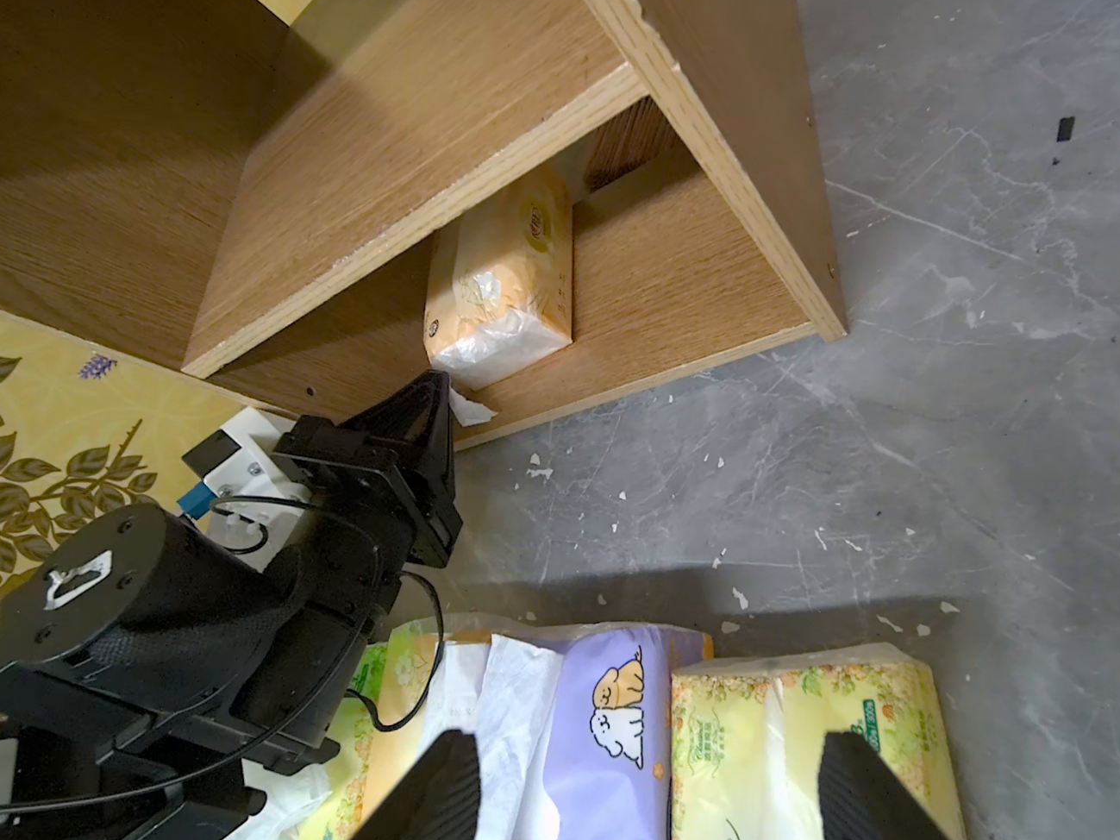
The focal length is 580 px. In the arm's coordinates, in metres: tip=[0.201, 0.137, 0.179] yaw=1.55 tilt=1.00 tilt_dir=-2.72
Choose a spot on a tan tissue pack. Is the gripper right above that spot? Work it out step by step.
Tan tissue pack: pixel (503, 260)
Spot straight below the gripper: (856, 730)
Offset right in the image ≈ -0.163 m
Offset up in the image ≈ 0.227 m
Image right, in the arm's axes = (cos(yaw), sin(yaw)) = (cos(1.55), sin(1.55)) = (0.021, 1.000)
Image up, in the arm's axes = (-sin(yaw), cos(yaw)) = (-1.000, 0.021)
Move = offset right × image right + offset up × image up = -0.163 × (0.021, 1.000) + 0.227 × (-1.000, 0.021) = (-0.230, -0.158) m
New position = tip + move = (0.201, 0.137) + (-0.230, -0.158) = (-0.029, -0.021) m
Length of the move = √((-0.230)² + (-0.158)²) = 0.279 m
Lined up (within 0.02 m)? 0.279 ≥ 0.02, so no
